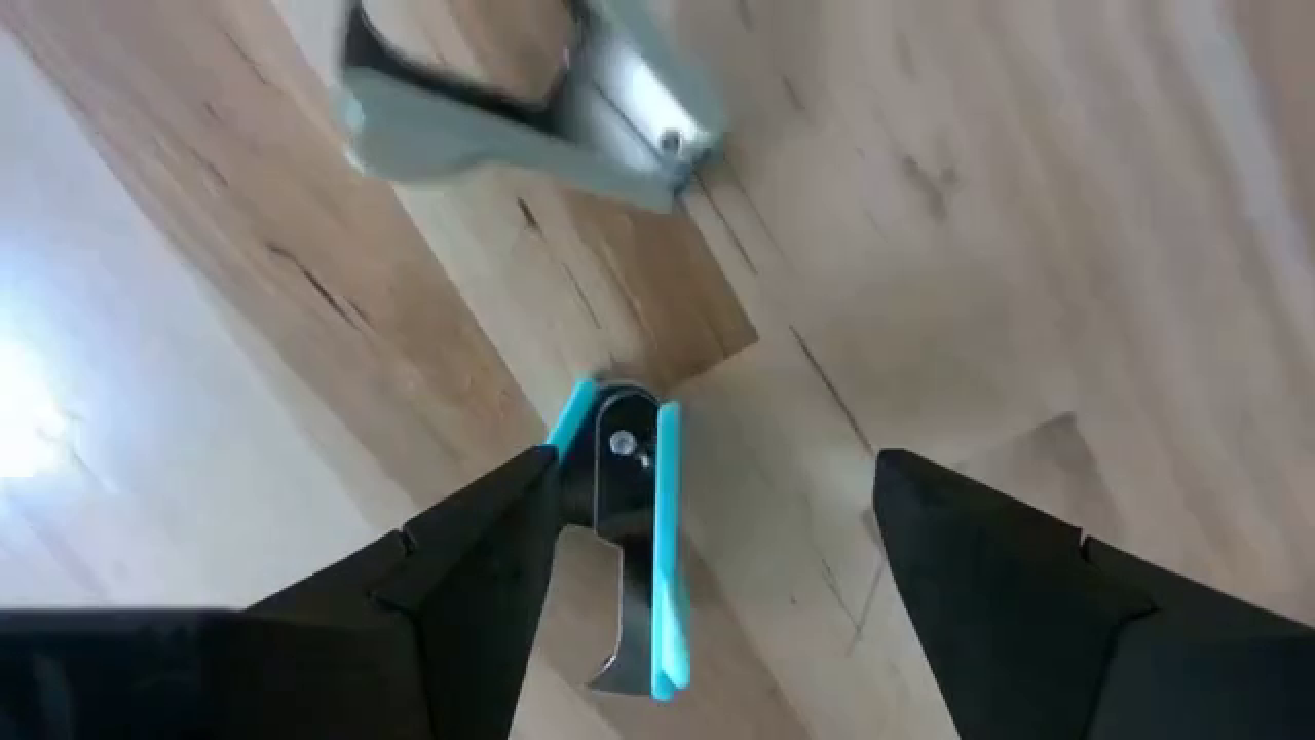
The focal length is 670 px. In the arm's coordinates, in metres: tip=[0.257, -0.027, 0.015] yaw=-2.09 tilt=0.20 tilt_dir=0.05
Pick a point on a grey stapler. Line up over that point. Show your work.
Grey stapler: at (522, 103)
Where the gripper would land: (726, 455)
Error right in the picture: about -0.030 m
Error up in the picture: about 0.061 m
Picture right, in the arm's axes = (cos(yaw), sin(yaw)) = (cos(-2.09), sin(-2.09)) = (-0.496, -0.868)
Picture up, in the arm's axes = (-sin(yaw), cos(yaw)) = (0.868, -0.496)
Move = error right * picture right + error up * picture up = -0.030 * (-0.496, -0.868) + 0.061 * (0.868, -0.496) = (0.068, -0.004) m
Goal = tip + move = (0.257, -0.027) + (0.068, -0.004) = (0.325, -0.031) m
Distance to move = sqrt(0.068^2 + (-0.004)^2) = 0.068 m
Lined up already (within 0.02 m)? 0.068 >= 0.02, so no
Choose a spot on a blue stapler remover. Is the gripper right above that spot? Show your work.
Blue stapler remover: at (625, 523)
Where the gripper would land: (726, 455)
Error right in the picture: about -0.019 m
Error up in the picture: about -0.010 m
Picture right, in the arm's axes = (cos(yaw), sin(yaw)) = (cos(-2.09), sin(-2.09)) = (-0.496, -0.868)
Picture up, in the arm's axes = (-sin(yaw), cos(yaw)) = (0.868, -0.496)
Move = error right * picture right + error up * picture up = -0.019 * (-0.496, -0.868) + (-0.010) * (0.868, -0.496) = (0.001, 0.021) m
Goal = tip + move = (0.257, -0.027) + (0.001, 0.021) = (0.258, -0.006) m
Distance to move = sqrt(0.001^2 + 0.021^2) = 0.021 m
Lined up (within 0.02 m)? 0.021 >= 0.02, so no
